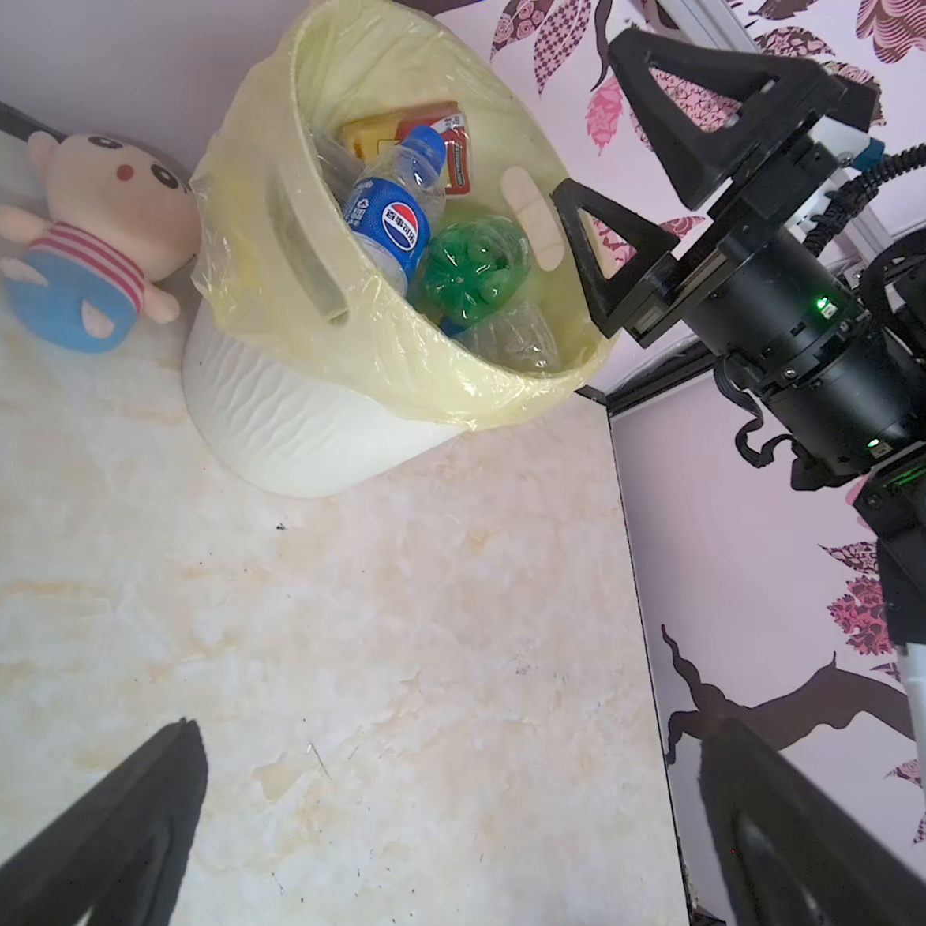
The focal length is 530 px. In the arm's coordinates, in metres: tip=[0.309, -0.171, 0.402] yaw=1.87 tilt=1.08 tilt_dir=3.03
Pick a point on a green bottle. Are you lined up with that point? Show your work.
Green bottle: pixel (474, 271)
Where the gripper would land if lowered straight down: (105, 752)
Gap right in the image ~ 0.100 m
Gap up in the image ~ 0.252 m
Image right, in the arm's axes = (cos(yaw), sin(yaw)) = (cos(1.87), sin(1.87)) = (-0.295, 0.956)
Image up, in the arm's axes = (-sin(yaw), cos(yaw)) = (-0.956, -0.295)
Move = gap right * image right + gap up * image up = 0.100 * (-0.295, 0.956) + 0.252 * (-0.956, -0.295) = (-0.270, 0.021) m
Goal = tip + move = (0.309, -0.171) + (-0.270, 0.021) = (0.039, -0.150) m
Length of the move = sqrt((-0.270)**2 + 0.021**2) = 0.271 m
Lined up (within 0.02 m)? 0.271 >= 0.02, so no
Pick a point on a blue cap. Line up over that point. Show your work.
Blue cap: pixel (426, 143)
Where the gripper would land if lowered straight down: (105, 752)
Gap right in the image ~ 0.065 m
Gap up in the image ~ 0.346 m
Image right, in the arm's axes = (cos(yaw), sin(yaw)) = (cos(1.87), sin(1.87)) = (-0.295, 0.956)
Image up, in the arm's axes = (-sin(yaw), cos(yaw)) = (-0.956, -0.295)
Move = gap right * image right + gap up * image up = 0.065 * (-0.295, 0.956) + 0.346 * (-0.956, -0.295) = (-0.350, -0.040) m
Goal = tip + move = (0.309, -0.171) + (-0.350, -0.040) = (-0.041, -0.211) m
Length of the move = sqrt((-0.350)**2 + (-0.040)**2) = 0.352 m
Already lined up (within 0.02 m)? 0.352 >= 0.02, so no
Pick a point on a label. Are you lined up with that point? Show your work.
Label: pixel (384, 215)
Where the gripper would land if lowered straight down: (105, 752)
Gap right in the image ~ 0.038 m
Gap up in the image ~ 0.263 m
Image right, in the arm's axes = (cos(yaw), sin(yaw)) = (cos(1.87), sin(1.87)) = (-0.295, 0.956)
Image up, in the arm's axes = (-sin(yaw), cos(yaw)) = (-0.956, -0.295)
Move = gap right * image right + gap up * image up = 0.038 * (-0.295, 0.956) + 0.263 * (-0.956, -0.295) = (-0.263, -0.041) m
Goal = tip + move = (0.309, -0.171) + (-0.263, -0.041) = (0.046, -0.212) m
Length of the move = sqrt((-0.263)**2 + (-0.041)**2) = 0.266 m
Lined up (within 0.02 m)? 0.266 >= 0.02, so no
